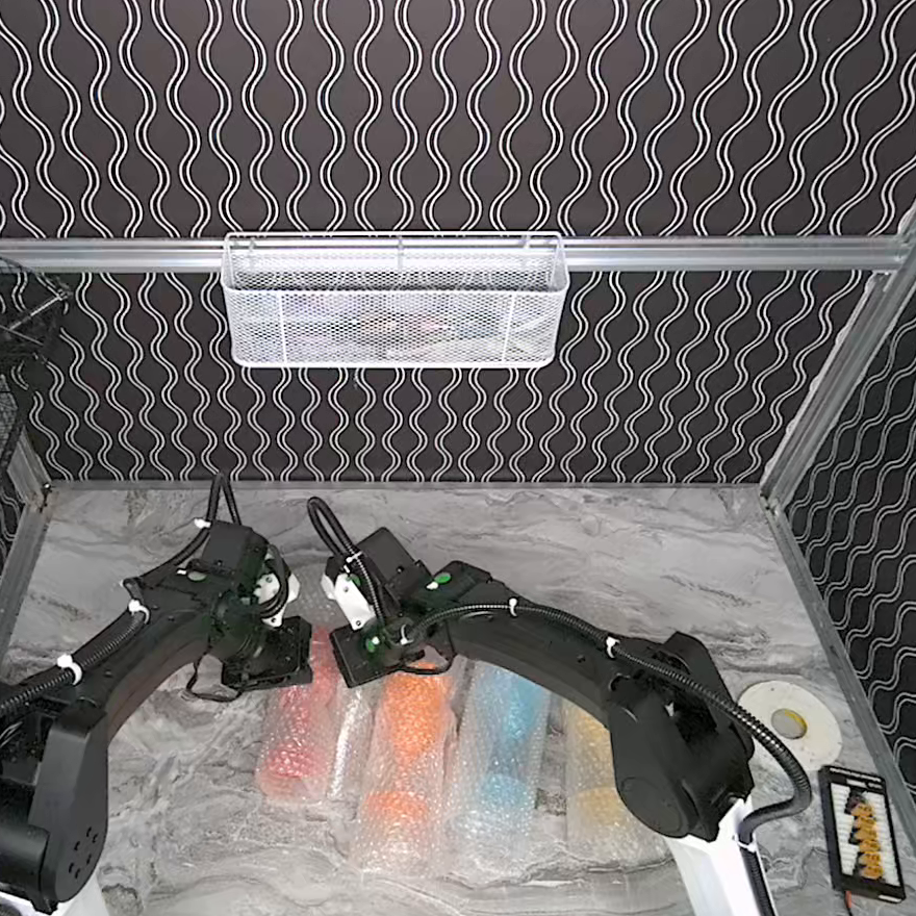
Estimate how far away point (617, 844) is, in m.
0.876
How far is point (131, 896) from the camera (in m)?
0.844
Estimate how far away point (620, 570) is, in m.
1.135
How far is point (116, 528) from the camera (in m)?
1.177
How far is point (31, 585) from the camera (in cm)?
111.4
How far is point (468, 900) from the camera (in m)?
0.844
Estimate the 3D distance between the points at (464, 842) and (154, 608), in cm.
46.2
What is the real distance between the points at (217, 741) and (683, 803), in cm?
57.9
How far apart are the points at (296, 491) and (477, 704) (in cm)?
49.3
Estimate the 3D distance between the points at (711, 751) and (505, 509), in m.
0.672
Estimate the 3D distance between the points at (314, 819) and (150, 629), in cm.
39.6
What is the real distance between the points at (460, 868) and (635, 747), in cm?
39.5
